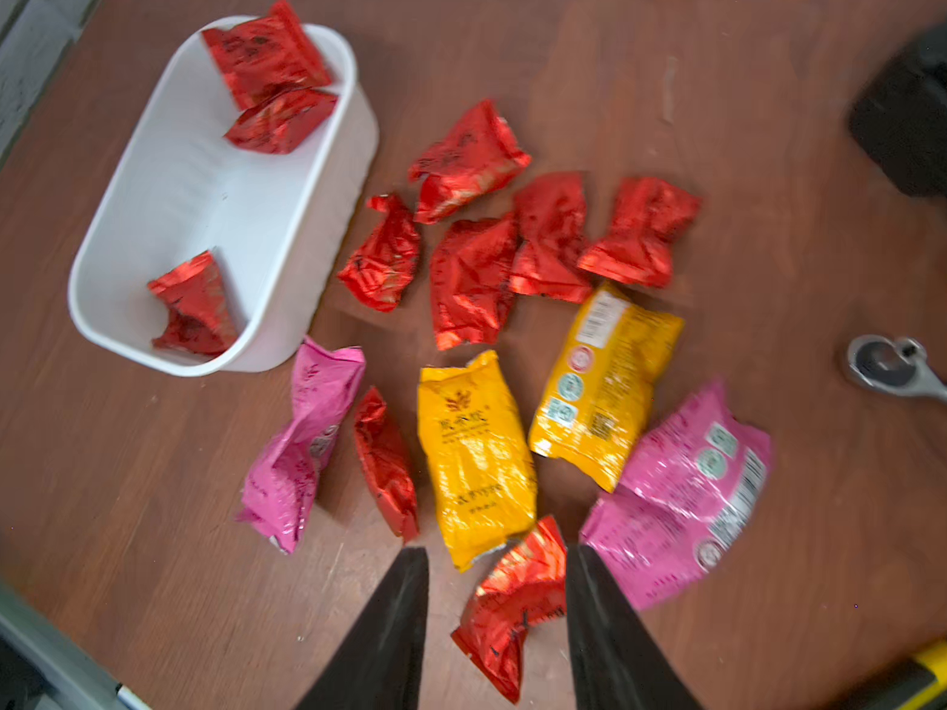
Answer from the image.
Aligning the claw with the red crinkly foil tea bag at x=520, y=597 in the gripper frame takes 0.3 in right and 5.0 in down.
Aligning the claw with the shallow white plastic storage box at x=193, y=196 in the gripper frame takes 10.3 in left and 1.5 in up.
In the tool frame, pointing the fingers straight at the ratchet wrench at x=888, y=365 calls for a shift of 8.1 in right and 0.8 in down.
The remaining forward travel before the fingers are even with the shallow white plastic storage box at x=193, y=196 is 11.5 in.
